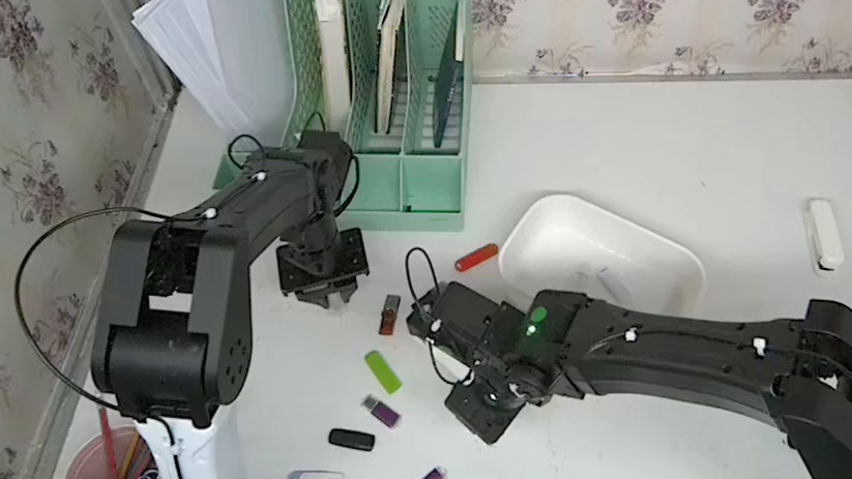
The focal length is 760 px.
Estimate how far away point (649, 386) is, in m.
0.56
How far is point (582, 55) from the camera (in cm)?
125.2
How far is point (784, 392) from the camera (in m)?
0.47
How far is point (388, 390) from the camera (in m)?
0.90
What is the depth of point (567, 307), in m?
0.63
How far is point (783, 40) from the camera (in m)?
1.24
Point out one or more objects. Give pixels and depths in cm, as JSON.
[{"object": "beige notebook in organizer", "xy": [386, 58], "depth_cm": 103.3}, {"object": "white book in organizer", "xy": [331, 62], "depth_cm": 100.9}, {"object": "green desk file organizer", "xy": [375, 55], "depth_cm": 102.8}, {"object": "black usb flash drive", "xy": [363, 442], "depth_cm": 86.2}, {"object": "white eraser block", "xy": [825, 231], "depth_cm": 101.0}, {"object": "green usb flash drive", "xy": [385, 375], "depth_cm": 91.2}]
